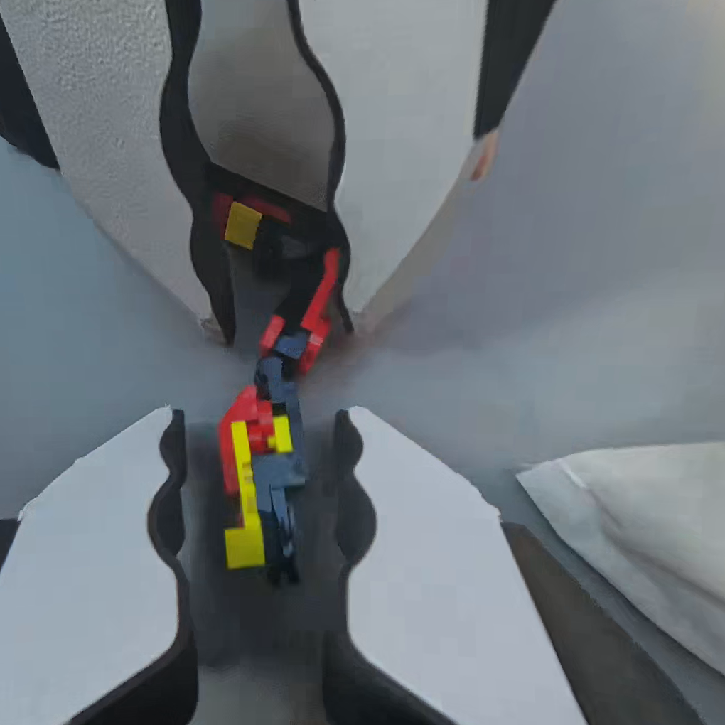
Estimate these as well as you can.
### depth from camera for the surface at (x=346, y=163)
10.8 cm.

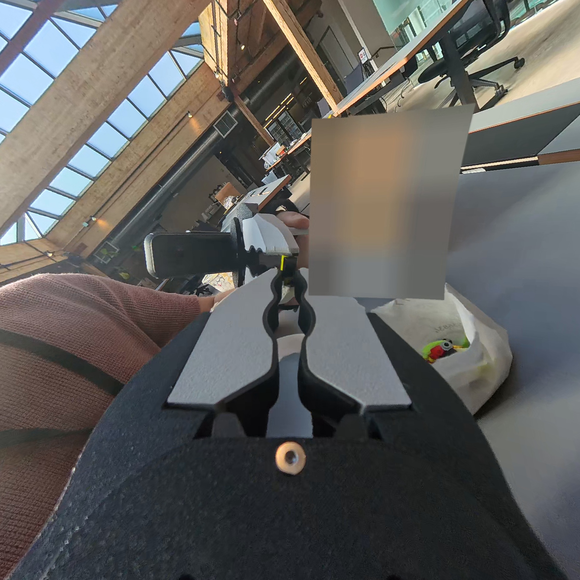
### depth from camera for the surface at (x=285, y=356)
37.1 cm.

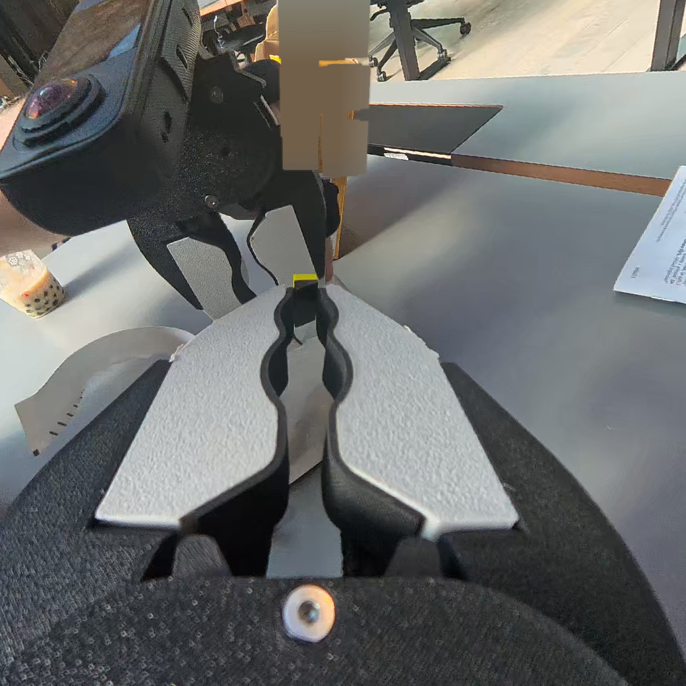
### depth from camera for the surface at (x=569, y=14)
233.4 cm.

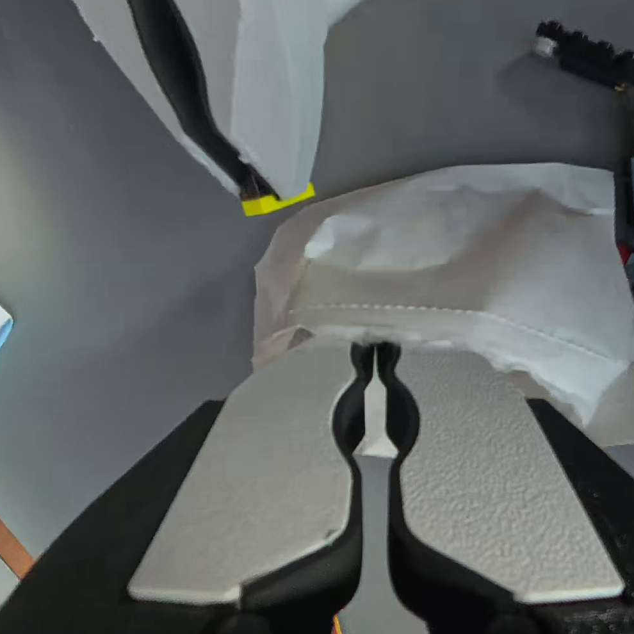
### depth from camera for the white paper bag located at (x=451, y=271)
12.7 cm.

